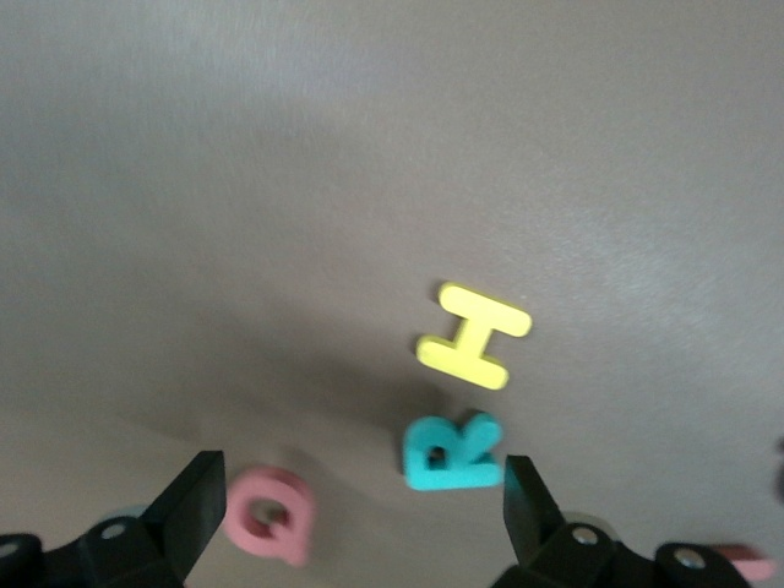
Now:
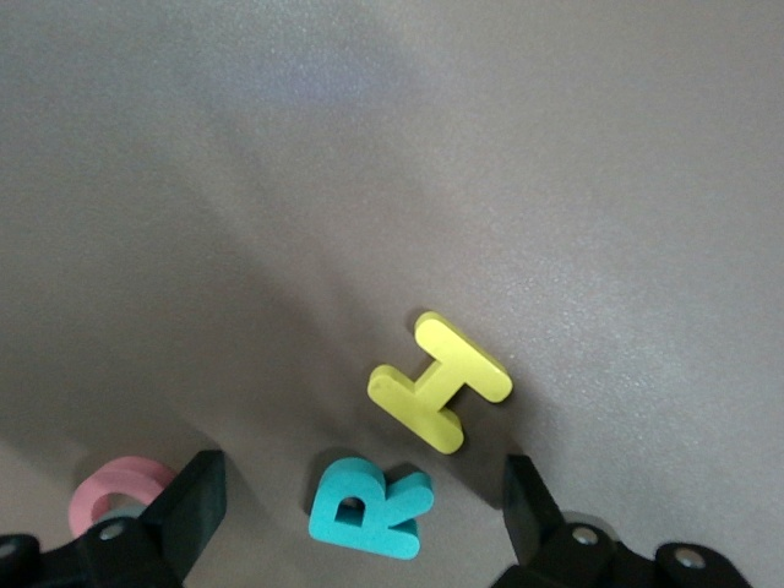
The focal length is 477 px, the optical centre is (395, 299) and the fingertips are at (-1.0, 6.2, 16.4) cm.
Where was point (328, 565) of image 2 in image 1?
[434, 509]
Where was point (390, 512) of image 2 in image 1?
[469, 450]
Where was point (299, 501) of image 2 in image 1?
[394, 464]
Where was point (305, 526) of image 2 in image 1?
[405, 481]
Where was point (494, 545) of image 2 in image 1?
[565, 456]
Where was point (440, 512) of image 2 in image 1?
[509, 438]
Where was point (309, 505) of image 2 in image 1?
[402, 463]
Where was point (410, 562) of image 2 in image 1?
[496, 487]
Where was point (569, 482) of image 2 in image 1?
[605, 383]
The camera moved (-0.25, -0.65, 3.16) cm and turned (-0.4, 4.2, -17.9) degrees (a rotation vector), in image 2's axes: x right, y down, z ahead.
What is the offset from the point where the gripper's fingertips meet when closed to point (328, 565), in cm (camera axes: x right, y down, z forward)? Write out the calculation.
Same point in image 1: (434, 509)
Lens distortion: small
Corrected for the turn = (434, 509) rotated by (0.4, -4.2, 17.9) degrees = (334, 502)
Parallax in y = 502 − 565 = -63 px
Pixels from centre = 502 − 299 = 203 px
Depth = (focal length × move down − pixels from centre × move ahead) ÷ parallax = (477 × (-0.65) − 203 × 3.16) ÷ (-63) = (-310.05 − 641.48) ÷ (-63) = -951.53 ÷ (-63) = 15.1 cm
Right of the camera = (x − centre x) × depth ÷ focal length = (328 − 395) × 15.1 ÷ 477 = -2.1 cm
Down from the camera = (y − centre y) × depth ÷ focal length = (565 − 299) × 15.1 ÷ 477 = 8.4 cm
From the fingertips = (right, down, depth) − fingertips = (-2.1, 8.4, 15.1) − (-1.0, 6.2, 16.4) = (-1.1, 2.2, -1.3) cm
Would the fingertips close on that exact spot? no
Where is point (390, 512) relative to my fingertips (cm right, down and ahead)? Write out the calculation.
Same point in image 1: (469, 450)
Lens distortion: small
Corrected for the turn = (469, 450) rotated by (0.4, -4.2, 17.9) degrees = (385, 456)
Parallax in y = 456 − 512 = -56 px
Pixels from centre = 456 − 299 = 157 px
Depth = (focal length × move down − pixels from centre × move ahead) ÷ parallax = (477 × (-0.65) − 157 × 3.16) ÷ (-56) = (-310.05 − 496.12) ÷ (-56) = -806.17 ÷ (-56) = 14.4 cm
Right of the camera = (x − centre x) × depth ÷ focal length = (390 − 395) × 14.4 ÷ 477 = -0.2 cm
Down from the camera = (y − centre y) × depth ÷ focal length = (512 − 299) × 14.4 ÷ 477 = 6.4 cm
From the fingertips = (right, down, depth) − fingertips = (-0.2, 6.4, 14.4) − (-1.0, 6.2, 16.4) = (0.8, 0.2, -2.0) cm
Would the fingertips close on that exact spot? yes
